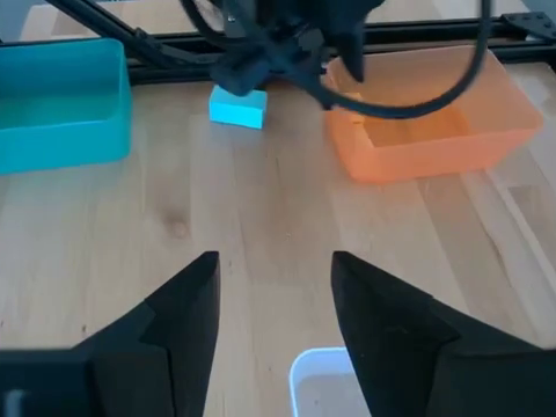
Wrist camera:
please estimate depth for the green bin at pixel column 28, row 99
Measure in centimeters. Roughly 43.9 centimeters from the viewpoint.
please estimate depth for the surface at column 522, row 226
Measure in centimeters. Roughly 39.0 centimeters from the viewpoint.
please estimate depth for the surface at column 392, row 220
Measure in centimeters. Roughly 38.2 centimeters from the viewpoint.
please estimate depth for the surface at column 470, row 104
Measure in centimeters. Roughly 46.6 centimeters from the viewpoint.
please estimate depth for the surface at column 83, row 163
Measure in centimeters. Roughly 39.5 centimeters from the viewpoint.
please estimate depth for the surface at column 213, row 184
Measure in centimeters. Roughly 39.3 centimeters from the viewpoint.
